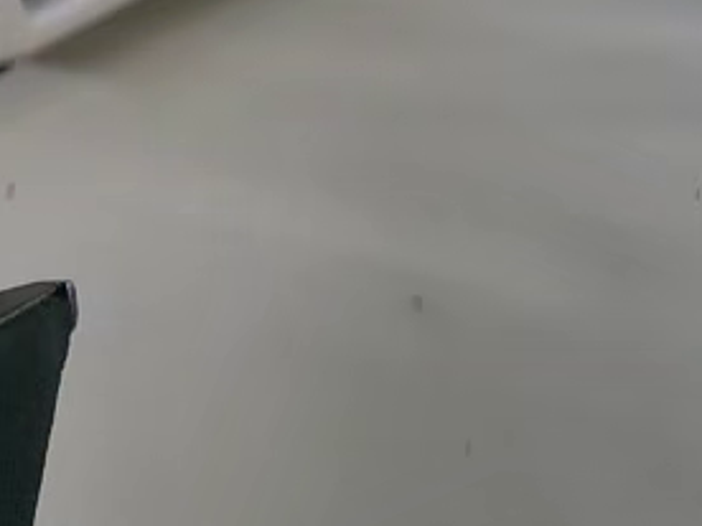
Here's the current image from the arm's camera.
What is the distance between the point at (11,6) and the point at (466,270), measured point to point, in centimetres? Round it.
approximately 10 cm
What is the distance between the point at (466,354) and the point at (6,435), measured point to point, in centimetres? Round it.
approximately 10 cm
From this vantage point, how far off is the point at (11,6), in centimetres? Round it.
approximately 20 cm
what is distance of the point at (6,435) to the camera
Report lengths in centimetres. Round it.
approximately 8 cm
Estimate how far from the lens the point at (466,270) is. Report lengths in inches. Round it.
approximately 7 in
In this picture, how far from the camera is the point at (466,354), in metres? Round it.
approximately 0.17 m
